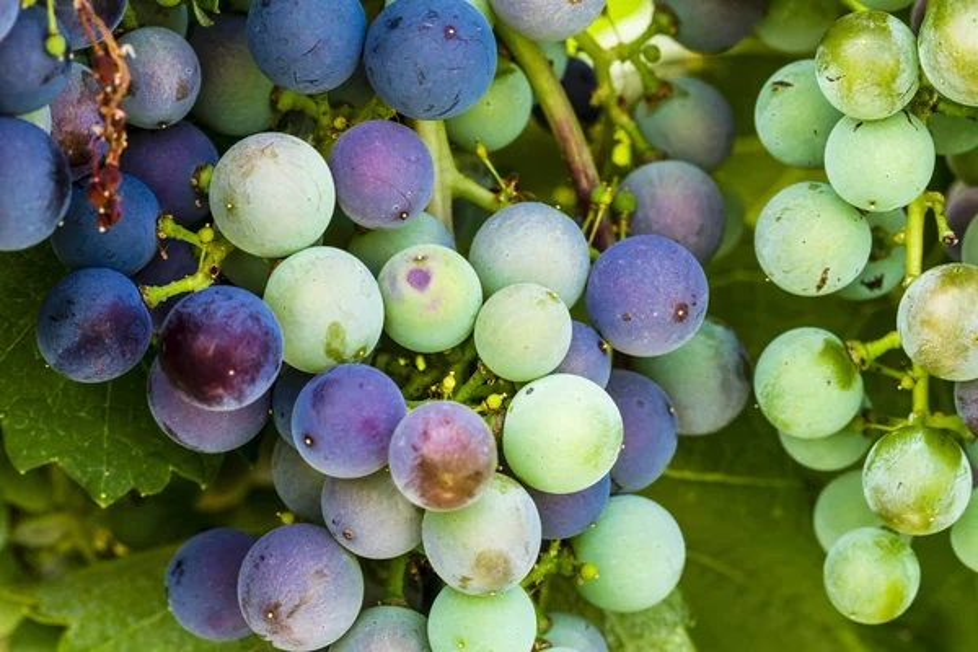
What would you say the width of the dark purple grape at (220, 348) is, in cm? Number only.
1.2
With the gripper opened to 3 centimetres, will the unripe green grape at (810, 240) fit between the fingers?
yes
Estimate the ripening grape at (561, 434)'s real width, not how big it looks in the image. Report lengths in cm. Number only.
1.2
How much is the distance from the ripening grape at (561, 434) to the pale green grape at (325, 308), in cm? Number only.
2.7
